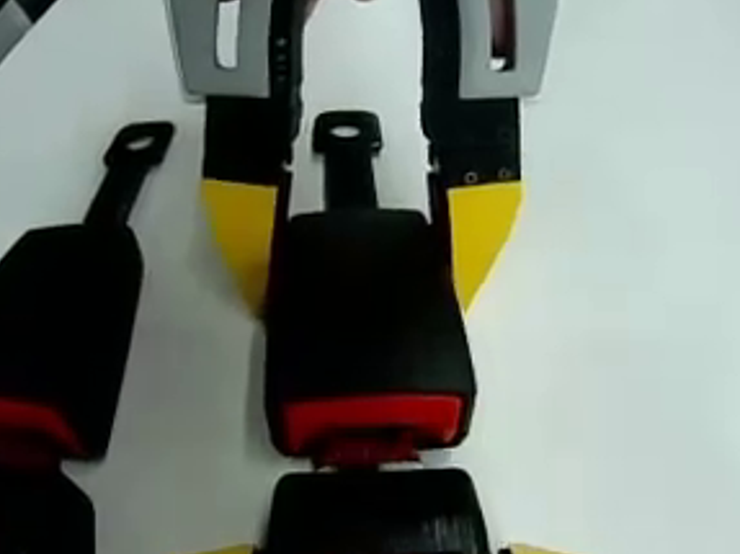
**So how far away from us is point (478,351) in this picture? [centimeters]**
16.8 cm

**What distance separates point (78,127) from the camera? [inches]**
9.4 in

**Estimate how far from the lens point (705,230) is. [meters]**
0.214 m

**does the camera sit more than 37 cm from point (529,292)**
no

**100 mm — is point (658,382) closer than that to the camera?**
no

